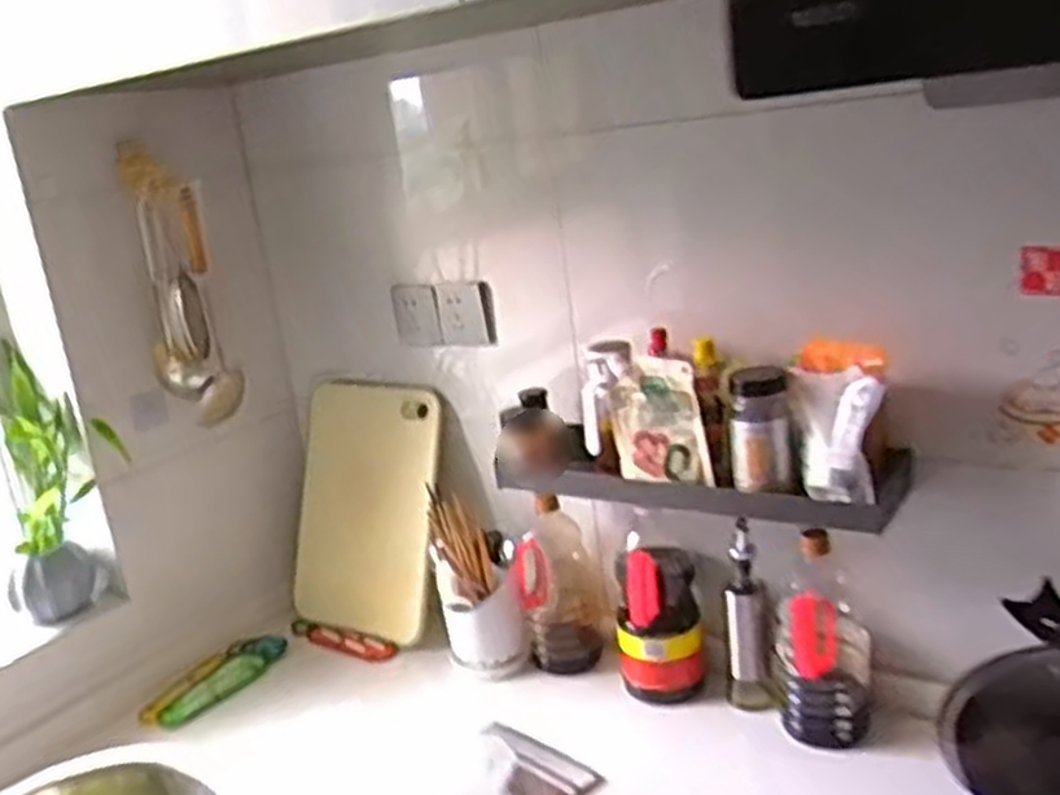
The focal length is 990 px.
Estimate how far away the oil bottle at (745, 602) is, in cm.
124.0
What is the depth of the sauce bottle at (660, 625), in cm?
129.1
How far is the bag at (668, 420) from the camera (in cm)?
117.5
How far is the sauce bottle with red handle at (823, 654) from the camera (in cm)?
116.3
